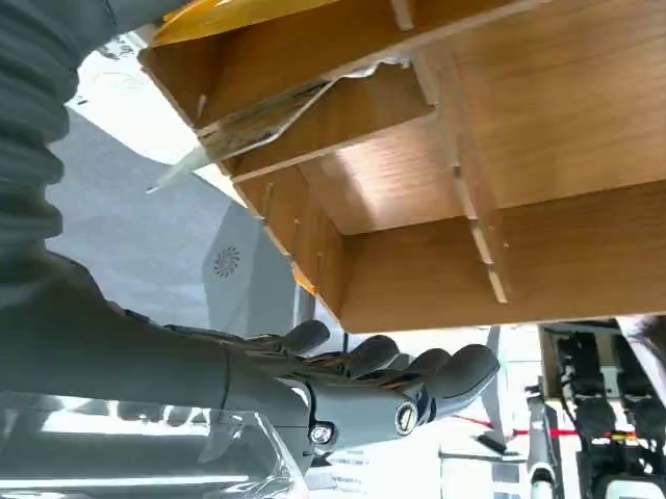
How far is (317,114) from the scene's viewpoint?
0.186 meters

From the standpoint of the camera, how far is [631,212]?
201 mm

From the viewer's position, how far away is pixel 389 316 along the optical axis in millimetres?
246

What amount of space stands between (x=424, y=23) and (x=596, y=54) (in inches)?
3.08

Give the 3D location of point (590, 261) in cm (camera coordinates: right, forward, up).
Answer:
(12.1, 20.2, -0.6)

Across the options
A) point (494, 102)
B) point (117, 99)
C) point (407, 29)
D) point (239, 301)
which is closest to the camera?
point (407, 29)

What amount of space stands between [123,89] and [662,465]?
1949mm

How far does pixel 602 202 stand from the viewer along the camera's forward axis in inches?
8.27

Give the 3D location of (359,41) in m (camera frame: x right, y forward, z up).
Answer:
(0.009, 0.153, 0.071)

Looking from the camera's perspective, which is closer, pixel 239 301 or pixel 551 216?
pixel 551 216

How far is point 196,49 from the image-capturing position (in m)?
0.195

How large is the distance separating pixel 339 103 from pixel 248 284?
1.057 meters

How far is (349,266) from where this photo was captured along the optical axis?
0.272 meters

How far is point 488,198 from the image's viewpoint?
209mm

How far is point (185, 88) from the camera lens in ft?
0.614

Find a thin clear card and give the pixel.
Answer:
(244, 127)

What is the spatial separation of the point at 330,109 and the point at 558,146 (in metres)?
0.106

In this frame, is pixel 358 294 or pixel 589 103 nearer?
pixel 589 103

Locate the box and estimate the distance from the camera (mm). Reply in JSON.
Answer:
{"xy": [565, 208], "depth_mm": 218}
